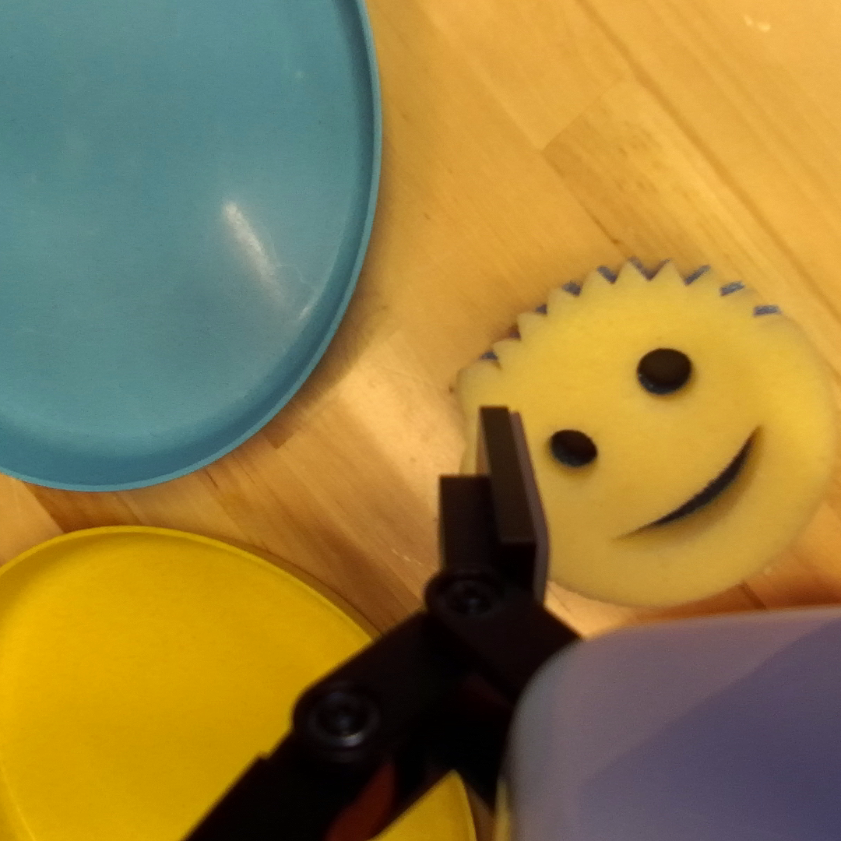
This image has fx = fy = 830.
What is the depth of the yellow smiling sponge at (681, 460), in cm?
23.1
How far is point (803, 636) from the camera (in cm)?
7.6
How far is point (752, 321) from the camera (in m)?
0.22
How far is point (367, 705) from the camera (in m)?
0.09
